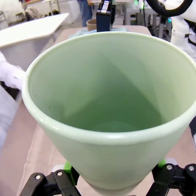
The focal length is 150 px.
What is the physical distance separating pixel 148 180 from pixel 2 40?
1589 mm

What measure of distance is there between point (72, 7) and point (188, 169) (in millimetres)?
4213

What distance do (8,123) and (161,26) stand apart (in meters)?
2.356

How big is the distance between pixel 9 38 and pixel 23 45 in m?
0.228

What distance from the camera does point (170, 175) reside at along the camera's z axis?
0.263ft

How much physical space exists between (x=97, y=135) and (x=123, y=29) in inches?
36.15

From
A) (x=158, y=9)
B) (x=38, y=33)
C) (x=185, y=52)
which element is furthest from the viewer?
(x=38, y=33)

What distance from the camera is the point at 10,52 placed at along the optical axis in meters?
1.194

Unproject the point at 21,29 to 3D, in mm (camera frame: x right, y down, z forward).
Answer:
(-818, -728, 1312)

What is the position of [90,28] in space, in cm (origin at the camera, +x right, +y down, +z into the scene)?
(-3.3, -29.0, 57.0)

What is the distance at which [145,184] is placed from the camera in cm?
29.2

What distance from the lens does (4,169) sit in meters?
0.348

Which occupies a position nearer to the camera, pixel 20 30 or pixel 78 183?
pixel 78 183

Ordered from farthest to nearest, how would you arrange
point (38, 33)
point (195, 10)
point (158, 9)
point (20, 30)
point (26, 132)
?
point (20, 30), point (38, 33), point (195, 10), point (26, 132), point (158, 9)

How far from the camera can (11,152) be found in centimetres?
38.7

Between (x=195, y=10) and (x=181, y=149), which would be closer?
(x=181, y=149)

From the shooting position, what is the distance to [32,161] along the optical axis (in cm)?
36.7

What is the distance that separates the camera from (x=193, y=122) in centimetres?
54.3

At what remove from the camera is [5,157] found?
1.233 ft

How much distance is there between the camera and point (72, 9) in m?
3.455

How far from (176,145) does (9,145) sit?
51.0cm

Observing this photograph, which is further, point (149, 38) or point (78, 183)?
point (78, 183)

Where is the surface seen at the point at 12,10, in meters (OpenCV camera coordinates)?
(-3.427, -3.466, 4.497)
